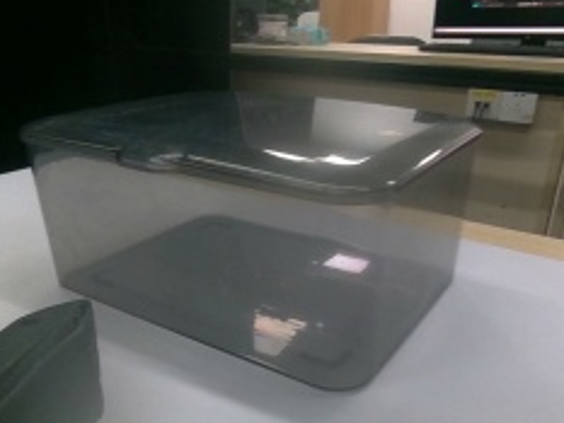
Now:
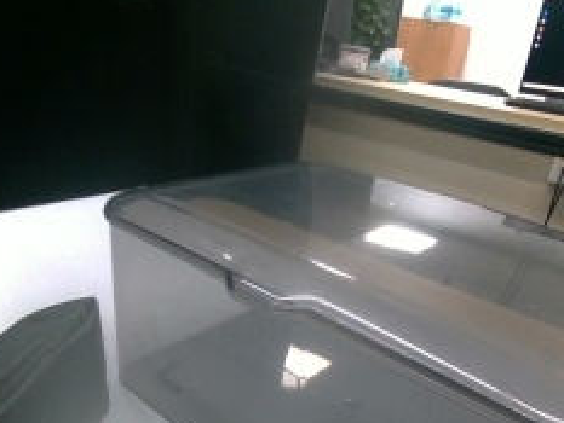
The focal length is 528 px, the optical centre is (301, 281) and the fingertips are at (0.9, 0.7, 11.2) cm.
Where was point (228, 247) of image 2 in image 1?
[117, 137]
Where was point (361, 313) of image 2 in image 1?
[218, 157]
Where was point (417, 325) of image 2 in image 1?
[257, 158]
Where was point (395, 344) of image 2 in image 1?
[238, 170]
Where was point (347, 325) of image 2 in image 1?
[204, 166]
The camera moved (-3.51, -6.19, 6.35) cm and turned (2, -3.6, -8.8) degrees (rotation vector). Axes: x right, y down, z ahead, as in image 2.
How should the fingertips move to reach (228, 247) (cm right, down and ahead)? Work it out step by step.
Same point in image 1: (117, 137)
Lens distortion: small
Corrected for the turn = (117, 137) rotated by (-2, 3.6, 8.8) degrees = (177, 136)
Parallax in y = 136 - 247 = -111 px
Pixels from centre = 136 - 281 = -145 px
Depth = (focal length · move down - pixels from centre · move ahead) / parallax = (528 · (-6.19) - (-145) · 6.35) / (-111) = (-3268.32 - (-920.75)) / (-111) = -2347.57 / (-111) = 21.1 cm
Right of the camera = (x - centre x) · depth / focal length = (228 - 301) · 21.1 / 528 = -2.9 cm
Down from the camera = (y - centre y) · depth / focal length = (247 - 281) · 21.1 / 528 = -1.4 cm
From the fingertips = (right, down, depth) - fingertips = (-2.9, -1.4, 21.1) - (0.9, 0.7, 11.2) = (-3.8, -2.1, 9.9) cm
Between the fingers? no
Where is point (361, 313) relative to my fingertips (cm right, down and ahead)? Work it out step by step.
Same point in image 1: (218, 157)
Lens distortion: small
Corrected for the turn = (218, 157) rotated by (-2, 3.6, 8.8) degrees = (270, 168)
Parallax in y = 168 - 313 = -145 px
Pixels from centre = 168 - 281 = -113 px
Depth = (focal length · move down - pixels from centre · move ahead) / parallax = (528 · (-6.19) - (-113) · 6.35) / (-145) = (-3268.32 - (-717.55)) / (-145) = -2550.77 / (-145) = 17.6 cm
Right of the camera = (x - centre x) · depth / focal length = (361 - 301) · 17.6 / 528 = 2.0 cm
Down from the camera = (y - centre y) · depth / focal length = (313 - 281) · 17.6 / 528 = 1.1 cm
From the fingertips = (right, down, depth) - fingertips = (2.0, 1.1, 17.6) - (0.9, 0.7, 11.2) = (1.1, 0.4, 6.4) cm
Between the fingers? no
